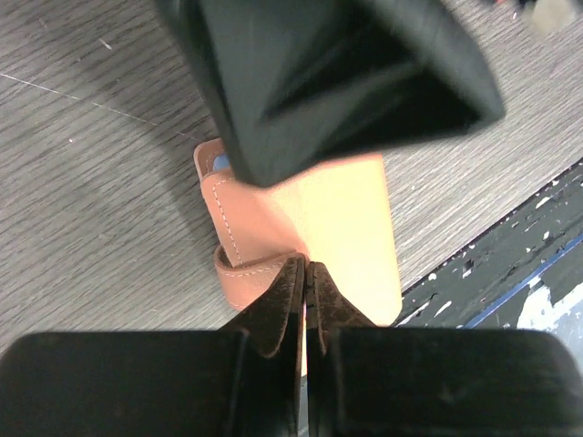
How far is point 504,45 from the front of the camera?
184 mm

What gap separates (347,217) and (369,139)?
63 millimetres

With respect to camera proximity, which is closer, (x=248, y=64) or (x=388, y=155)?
(x=248, y=64)

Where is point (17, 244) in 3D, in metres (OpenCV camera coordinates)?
(-0.094, 0.009, 0.139)

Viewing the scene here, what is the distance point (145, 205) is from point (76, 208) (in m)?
0.023

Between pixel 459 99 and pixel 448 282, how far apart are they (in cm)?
17.9

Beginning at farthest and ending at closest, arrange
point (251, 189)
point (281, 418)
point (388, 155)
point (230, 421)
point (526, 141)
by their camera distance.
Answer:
1. point (526, 141)
2. point (388, 155)
3. point (251, 189)
4. point (281, 418)
5. point (230, 421)

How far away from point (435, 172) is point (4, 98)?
178 millimetres

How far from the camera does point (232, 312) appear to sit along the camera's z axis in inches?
7.22

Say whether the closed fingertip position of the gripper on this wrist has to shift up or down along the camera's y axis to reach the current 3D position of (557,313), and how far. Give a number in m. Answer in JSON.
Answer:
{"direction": "down", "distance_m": 0.055}

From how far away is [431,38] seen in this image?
2.42 inches

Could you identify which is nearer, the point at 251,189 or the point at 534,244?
the point at 251,189

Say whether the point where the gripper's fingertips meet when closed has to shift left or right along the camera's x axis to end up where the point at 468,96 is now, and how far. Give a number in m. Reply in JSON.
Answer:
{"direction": "right", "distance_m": 0.030}

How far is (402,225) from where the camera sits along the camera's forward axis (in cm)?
20.2

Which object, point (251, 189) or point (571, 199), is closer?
point (251, 189)

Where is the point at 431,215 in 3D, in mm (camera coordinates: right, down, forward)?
(75, -2, 207)

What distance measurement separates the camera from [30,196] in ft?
0.442

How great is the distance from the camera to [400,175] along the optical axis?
0.190 metres

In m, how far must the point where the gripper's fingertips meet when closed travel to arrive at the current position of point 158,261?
0.059

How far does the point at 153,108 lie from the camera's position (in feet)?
0.455

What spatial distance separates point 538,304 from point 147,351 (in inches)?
12.42

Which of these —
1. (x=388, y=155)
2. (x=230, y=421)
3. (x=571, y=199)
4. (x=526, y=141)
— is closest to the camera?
(x=230, y=421)

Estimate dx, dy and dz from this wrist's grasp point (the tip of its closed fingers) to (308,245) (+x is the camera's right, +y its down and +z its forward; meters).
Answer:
(0.002, -0.008, 0.003)

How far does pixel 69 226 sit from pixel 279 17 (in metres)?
0.111

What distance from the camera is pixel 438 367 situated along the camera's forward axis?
0.103 feet

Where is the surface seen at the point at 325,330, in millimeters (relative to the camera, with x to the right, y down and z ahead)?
(7, 23, 80)

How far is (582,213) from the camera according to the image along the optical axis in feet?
0.854
